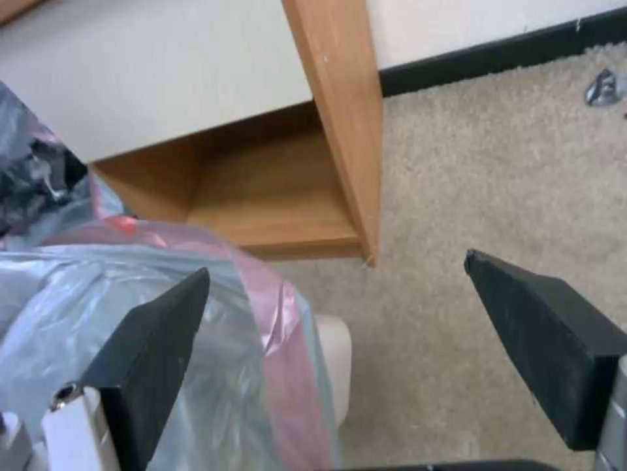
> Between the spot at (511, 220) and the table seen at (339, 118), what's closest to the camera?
table seen at (339, 118)
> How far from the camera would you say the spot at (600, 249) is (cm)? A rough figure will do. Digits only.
43
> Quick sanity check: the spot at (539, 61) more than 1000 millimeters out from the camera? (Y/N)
N.
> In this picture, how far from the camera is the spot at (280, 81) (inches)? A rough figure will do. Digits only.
13
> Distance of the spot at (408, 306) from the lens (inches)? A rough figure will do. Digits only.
20
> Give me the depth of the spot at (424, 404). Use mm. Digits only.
431
